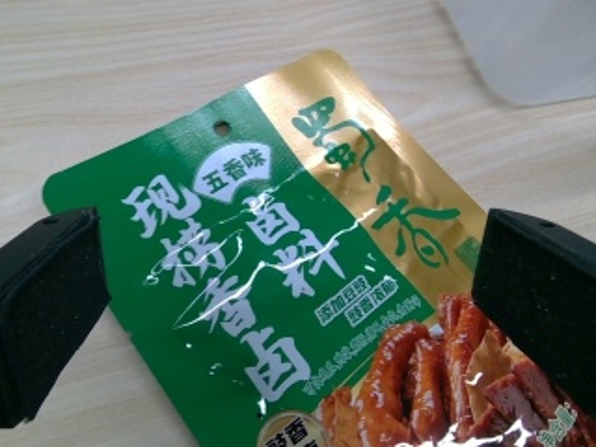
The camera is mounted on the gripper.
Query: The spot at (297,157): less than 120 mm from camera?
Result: no
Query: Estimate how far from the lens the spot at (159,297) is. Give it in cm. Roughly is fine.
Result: about 15 cm
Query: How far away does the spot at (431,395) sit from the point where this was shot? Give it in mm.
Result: about 155 mm
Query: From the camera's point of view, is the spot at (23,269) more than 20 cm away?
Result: no
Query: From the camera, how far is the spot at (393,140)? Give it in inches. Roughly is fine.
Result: about 8 in
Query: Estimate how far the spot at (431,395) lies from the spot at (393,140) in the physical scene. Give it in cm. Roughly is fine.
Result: about 12 cm
